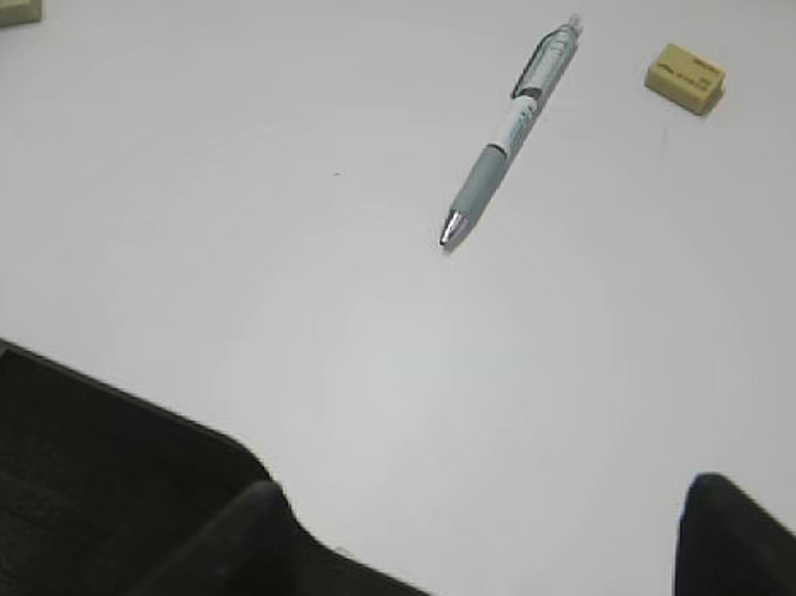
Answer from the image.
The sideways correction needed to align the end effector with the blue-grip pen located at 508,143 is 0.014 m to the right.
Distance from the fingertips to the eraser located at 684,79: 0.332 m.
Counting only the direction the gripper points, the blue-grip pen located at 508,143 is ahead of the jaw tips by 0.291 m.
